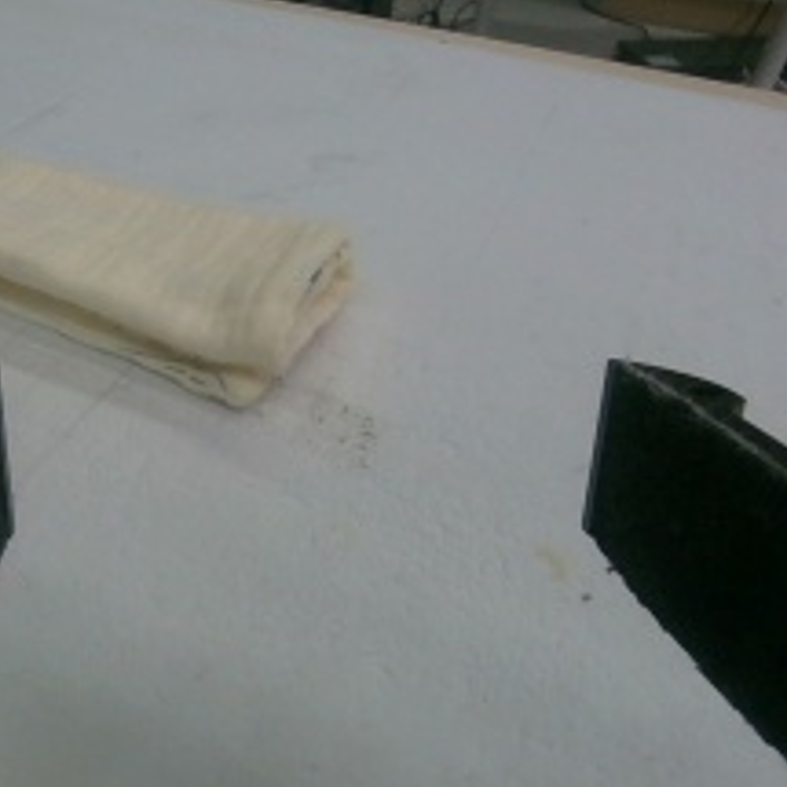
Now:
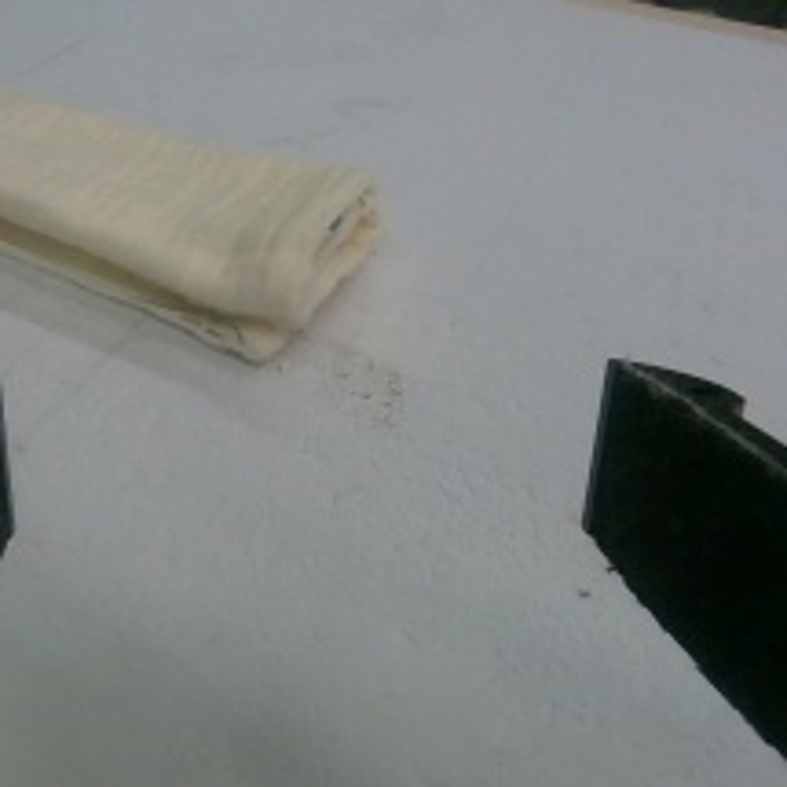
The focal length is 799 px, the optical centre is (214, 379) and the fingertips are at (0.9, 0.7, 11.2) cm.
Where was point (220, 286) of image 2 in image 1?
[209, 337]
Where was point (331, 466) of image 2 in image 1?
[309, 507]
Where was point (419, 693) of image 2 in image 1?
[395, 723]
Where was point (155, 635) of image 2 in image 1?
[143, 671]
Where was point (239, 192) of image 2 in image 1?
[222, 246]
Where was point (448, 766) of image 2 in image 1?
out of view
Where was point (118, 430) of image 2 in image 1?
[107, 475]
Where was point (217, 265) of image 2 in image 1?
[207, 317]
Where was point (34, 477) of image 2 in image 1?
[26, 522]
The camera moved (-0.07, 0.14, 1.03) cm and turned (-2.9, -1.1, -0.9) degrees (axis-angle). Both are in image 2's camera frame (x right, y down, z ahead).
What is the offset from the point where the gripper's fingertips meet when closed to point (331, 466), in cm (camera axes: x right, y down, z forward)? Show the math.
Same point in image 1: (309, 507)
Lens distortion: small
With the camera's turn undone = (309, 507) rotated by (2.9, 1.1, 0.9) degrees = (322, 468)
Shift in x = 322 - 331 = -9 px, too small to triangulate
Depth ≈ 19.2 cm
Right of the camera = (x - centre x) * depth / focal length = (331 - 214) * 19.2 / 799 = 2.8 cm
Down from the camera = (y - centre y) * depth / focal length = (466 - 379) * 19.2 / 799 = 2.1 cm
From the fingertips = (right, down, depth) - fingertips = (2.8, 2.1, 19.2) - (0.9, 0.7, 11.2) = (1.9, 1.4, 8.0) cm
If I closed now, would that point be between the fingertips? no
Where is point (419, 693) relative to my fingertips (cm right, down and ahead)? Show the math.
Same point in image 1: (395, 723)
Lens distortion: small
With the camera's turn undone = (395, 723) rotated by (2.9, 1.1, 0.9) degrees = (402, 680)
Shift in x = 402 - 419 = -17 px
Pixels from centre = 402 - 214 = 188 px
Depth = (focal length * move right - pixels from centre * move ahead) / shift = (799 * (-0.07) - 188 * 1.03) / (-17) = (-55.93 - 193.64) / (-17) = -249.57 / (-17) = 14.7 cm
Right of the camera = (x - centre x) * depth / focal length = (419 - 214) * 14.7 / 799 = 3.8 cm
Down from the camera = (y - centre y) * depth / focal length = (693 - 379) * 14.7 / 799 = 5.8 cm
From the fingertips = (right, down, depth) - fingertips = (3.8, 5.8, 14.7) - (0.9, 0.7, 11.2) = (2.9, 5.1, 3.5) cm
If I closed now, would that point be between the fingertips? no
